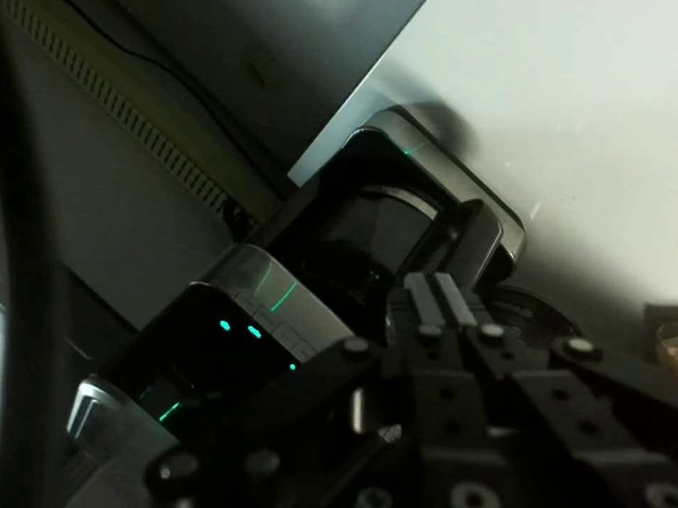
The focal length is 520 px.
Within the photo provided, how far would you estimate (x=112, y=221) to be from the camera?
0.692 m

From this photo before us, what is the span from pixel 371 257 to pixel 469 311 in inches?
11.01

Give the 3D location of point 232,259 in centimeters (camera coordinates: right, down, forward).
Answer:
(-7.2, 0.4, 34.9)

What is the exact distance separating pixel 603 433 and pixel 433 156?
1.339 ft

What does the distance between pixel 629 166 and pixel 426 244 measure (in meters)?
0.176

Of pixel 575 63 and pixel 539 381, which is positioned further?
pixel 575 63

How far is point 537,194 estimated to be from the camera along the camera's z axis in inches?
18.67

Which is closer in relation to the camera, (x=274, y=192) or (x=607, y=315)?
(x=607, y=315)

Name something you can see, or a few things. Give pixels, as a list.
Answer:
- glass carafe [369, 233]

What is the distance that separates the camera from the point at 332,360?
0.115 metres

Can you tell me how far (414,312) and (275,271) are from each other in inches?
8.34

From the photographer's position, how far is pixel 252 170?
72.7 centimetres

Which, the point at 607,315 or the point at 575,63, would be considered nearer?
the point at 575,63

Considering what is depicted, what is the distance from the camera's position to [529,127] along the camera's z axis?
0.444m

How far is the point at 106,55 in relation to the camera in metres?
0.745

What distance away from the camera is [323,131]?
0.563 m

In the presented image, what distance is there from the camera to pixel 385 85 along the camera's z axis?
0.489m

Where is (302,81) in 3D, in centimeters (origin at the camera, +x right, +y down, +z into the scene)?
(-5.0, -23.7, 71.1)
